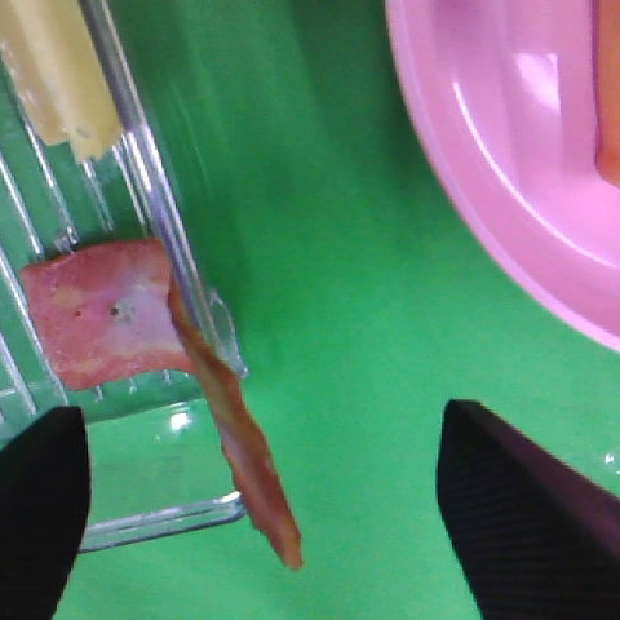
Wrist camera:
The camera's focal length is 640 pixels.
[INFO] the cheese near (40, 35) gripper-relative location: Left 1 inch; up 3 inches; forward 0 inches
